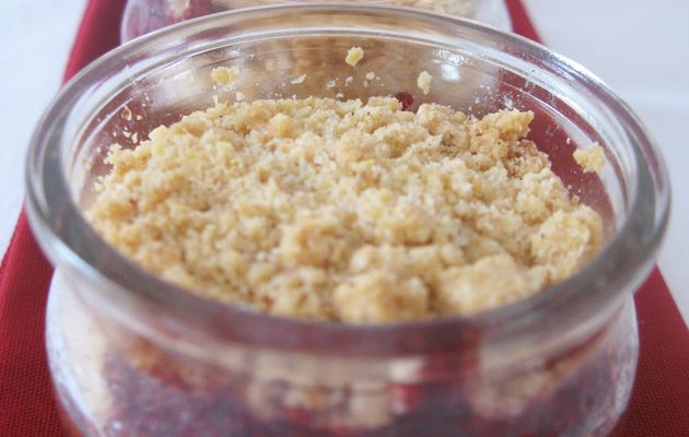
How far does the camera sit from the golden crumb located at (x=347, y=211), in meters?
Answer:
0.174 m
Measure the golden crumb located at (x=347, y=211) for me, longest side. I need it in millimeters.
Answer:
70 mm
